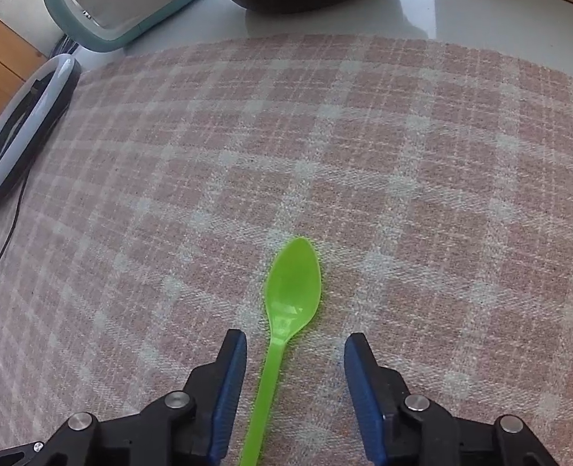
What distance separates the surface at (x=407, y=143) from the camera? Use millimetres. Roughly is fine. Say it as you would aloud.
one hundred fifty millimetres
Which one is more distant from the lens: the surface at (x=434, y=265) or the surface at (x=422, y=409)?
the surface at (x=434, y=265)
Which object, the surface at (x=541, y=160) or the surface at (x=465, y=408), has more distance to the camera?
the surface at (x=541, y=160)
Checking: how far is the surface at (x=465, y=408) from the surface at (x=434, y=265)? Use millimetres. Roughly is fine. Say it as you would aloud.
sixty-two millimetres
The surface at (x=326, y=381) and the surface at (x=213, y=453): which is further from the camera?
the surface at (x=326, y=381)
